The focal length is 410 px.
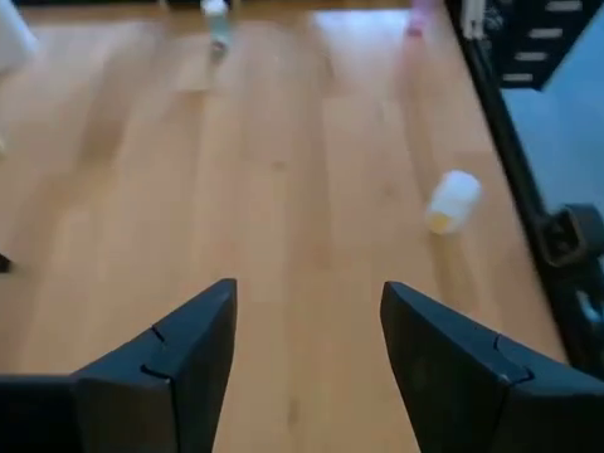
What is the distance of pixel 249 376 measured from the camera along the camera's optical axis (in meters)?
0.340

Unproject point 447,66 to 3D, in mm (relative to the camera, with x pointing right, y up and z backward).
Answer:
(185, 205, -534)

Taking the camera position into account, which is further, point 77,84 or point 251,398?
point 77,84

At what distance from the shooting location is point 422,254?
0.401m

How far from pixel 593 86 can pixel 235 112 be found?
5.722ft

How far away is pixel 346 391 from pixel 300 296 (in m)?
0.091

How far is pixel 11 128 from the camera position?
18.42 inches

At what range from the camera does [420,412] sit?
0.082m

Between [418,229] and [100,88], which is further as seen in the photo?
[100,88]

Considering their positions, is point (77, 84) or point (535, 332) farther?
point (77, 84)

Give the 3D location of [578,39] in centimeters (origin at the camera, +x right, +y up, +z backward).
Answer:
(43.2, 29.3, -66.8)

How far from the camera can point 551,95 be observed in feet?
5.363

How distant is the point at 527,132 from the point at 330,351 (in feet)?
4.895

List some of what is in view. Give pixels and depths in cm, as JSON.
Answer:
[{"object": "yellow-capped bottle", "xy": [451, 200], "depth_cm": 36.7}]

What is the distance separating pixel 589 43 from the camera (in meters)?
1.798

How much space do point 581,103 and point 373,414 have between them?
174.6cm

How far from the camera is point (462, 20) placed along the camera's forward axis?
1.849 ft

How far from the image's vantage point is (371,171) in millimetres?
448
